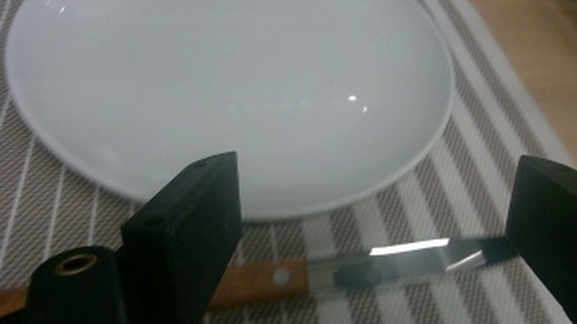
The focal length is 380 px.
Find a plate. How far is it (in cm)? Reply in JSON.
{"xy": [185, 59], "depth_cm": 18.7}
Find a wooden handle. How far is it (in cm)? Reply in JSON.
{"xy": [260, 281], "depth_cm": 12.5}
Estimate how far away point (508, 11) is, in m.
0.278
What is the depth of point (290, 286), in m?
0.127
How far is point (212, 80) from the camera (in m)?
0.183
